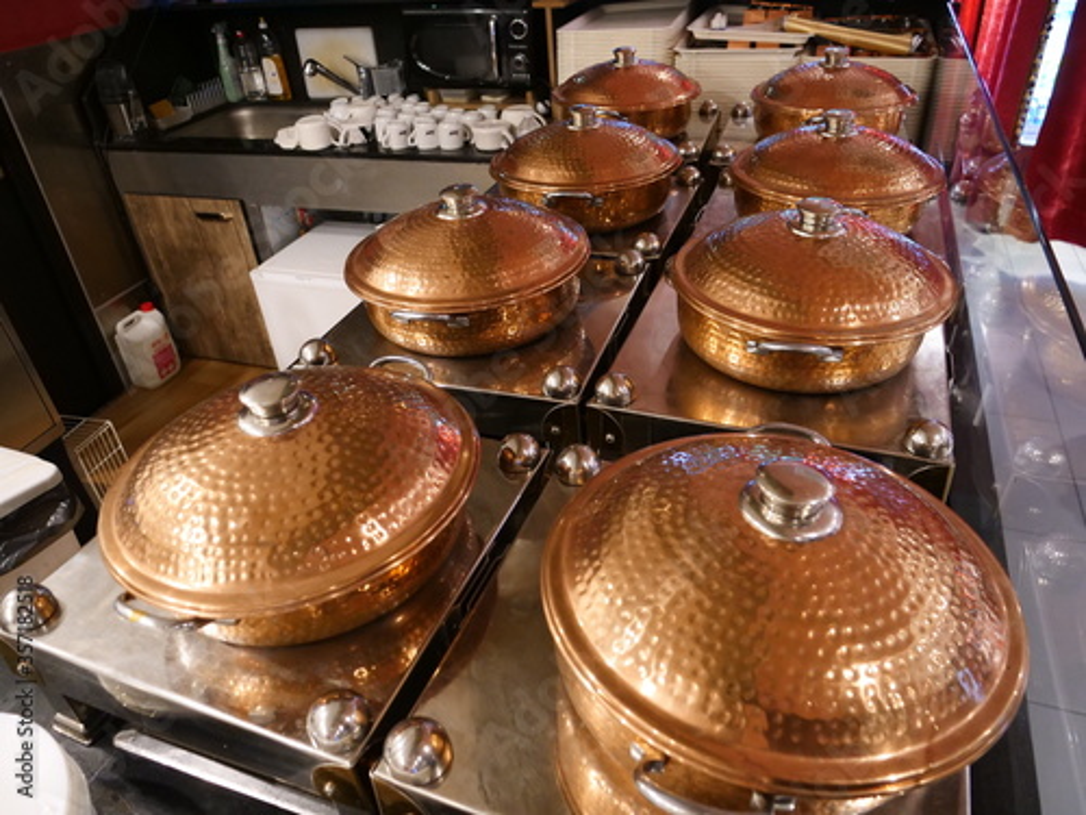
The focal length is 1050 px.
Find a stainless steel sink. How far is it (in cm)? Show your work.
Position in the image: (244, 122)
Edges: (163, 133), (326, 109)
Size in pixels = sqrt((326 - 163)^2 + (133 - 109)^2) = 165 px
Real size ≈ 44.4 cm
Distance = focal length * real size / size in pixels = 1050 * 44.4 / 165 = 282.5 cm
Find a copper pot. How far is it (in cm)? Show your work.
Position in the image: (294, 503)
Edges: (107, 563), (476, 446)
Size in pixels = sqrt((476 - 107)^2 + (563 - 446)^2) = 387 px
Real size ≈ 42.4 cm
Distance = focal length * real size / size in pixels = 1050 * 42.4 / 387 = 115.0 cm
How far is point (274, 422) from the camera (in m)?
1.164
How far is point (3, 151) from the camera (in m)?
2.353
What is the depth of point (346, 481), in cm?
114.9
